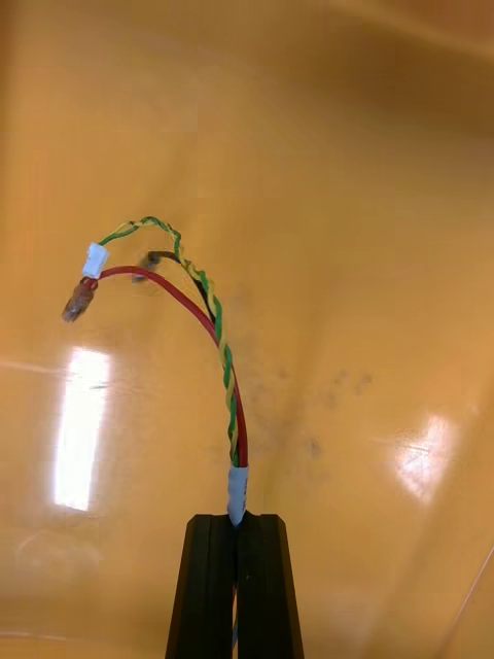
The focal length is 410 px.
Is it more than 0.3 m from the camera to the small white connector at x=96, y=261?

Nope.

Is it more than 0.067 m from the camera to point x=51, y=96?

Yep.

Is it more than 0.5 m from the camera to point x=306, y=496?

Nope.

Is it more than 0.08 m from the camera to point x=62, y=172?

Yep.

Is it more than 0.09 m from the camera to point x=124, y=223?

Yep.

